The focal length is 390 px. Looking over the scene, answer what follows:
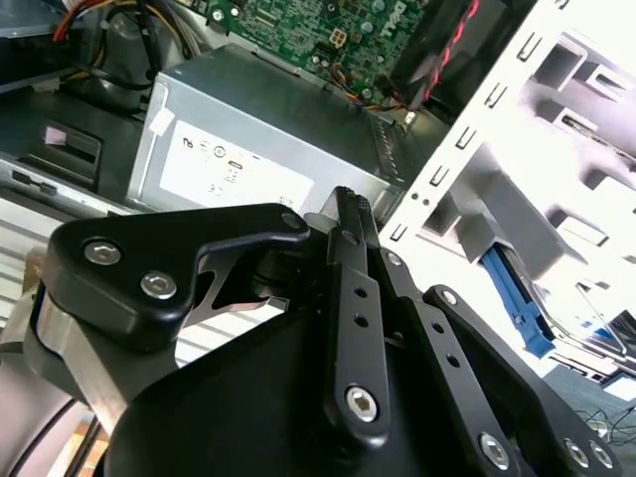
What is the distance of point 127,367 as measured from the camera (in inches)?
2.74

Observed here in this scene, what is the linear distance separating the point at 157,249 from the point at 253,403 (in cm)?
3.8

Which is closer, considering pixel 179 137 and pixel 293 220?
pixel 293 220

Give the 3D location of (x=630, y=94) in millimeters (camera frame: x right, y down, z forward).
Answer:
(260, -118, 323)

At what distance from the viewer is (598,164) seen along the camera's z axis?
0.356 m

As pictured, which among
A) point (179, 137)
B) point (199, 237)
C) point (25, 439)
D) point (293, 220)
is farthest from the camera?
point (25, 439)

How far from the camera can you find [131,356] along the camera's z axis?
7.2 cm

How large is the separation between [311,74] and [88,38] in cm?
18.1

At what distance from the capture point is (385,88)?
0.765 feet

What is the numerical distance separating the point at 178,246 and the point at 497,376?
0.270 feet

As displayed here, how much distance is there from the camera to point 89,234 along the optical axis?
3.08 inches

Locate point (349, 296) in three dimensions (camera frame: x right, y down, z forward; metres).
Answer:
(0.007, 0.014, 0.090)

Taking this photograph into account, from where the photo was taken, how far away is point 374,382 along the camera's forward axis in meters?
0.069

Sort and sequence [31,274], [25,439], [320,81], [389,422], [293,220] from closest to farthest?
[389,422]
[293,220]
[320,81]
[25,439]
[31,274]

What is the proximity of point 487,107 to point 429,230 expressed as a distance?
0.641 ft

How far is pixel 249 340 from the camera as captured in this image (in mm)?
77

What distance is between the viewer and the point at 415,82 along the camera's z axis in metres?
0.227

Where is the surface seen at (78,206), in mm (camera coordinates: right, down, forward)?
(-136, -17, 222)

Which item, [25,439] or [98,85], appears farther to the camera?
[25,439]

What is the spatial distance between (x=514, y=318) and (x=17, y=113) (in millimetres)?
399

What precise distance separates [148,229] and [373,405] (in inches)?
2.34

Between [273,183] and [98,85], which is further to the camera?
[98,85]

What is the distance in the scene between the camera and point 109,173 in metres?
0.261
